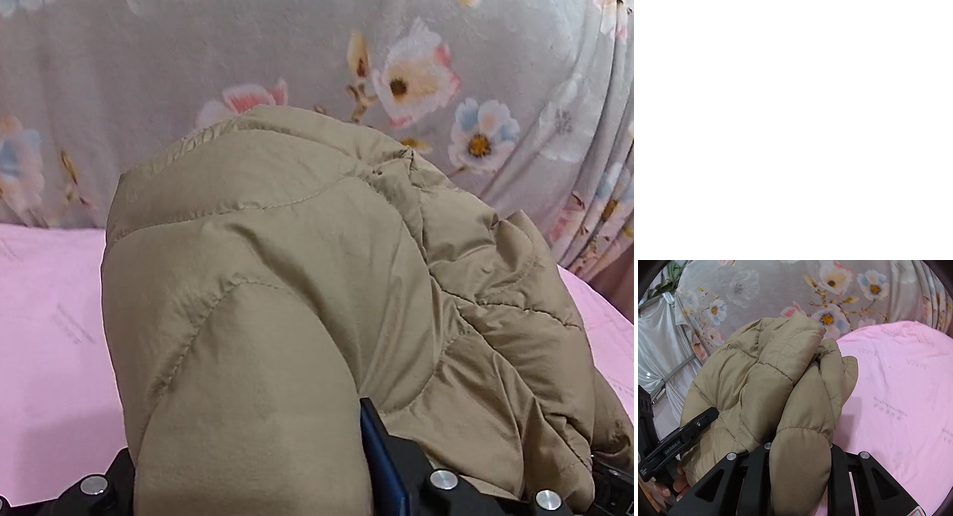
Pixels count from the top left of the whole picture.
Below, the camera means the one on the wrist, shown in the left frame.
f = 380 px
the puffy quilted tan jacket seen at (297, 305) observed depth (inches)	4.1
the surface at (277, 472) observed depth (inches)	2.6
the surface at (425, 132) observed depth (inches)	26.0
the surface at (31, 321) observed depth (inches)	15.6
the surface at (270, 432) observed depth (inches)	2.8
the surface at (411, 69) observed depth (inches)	22.9
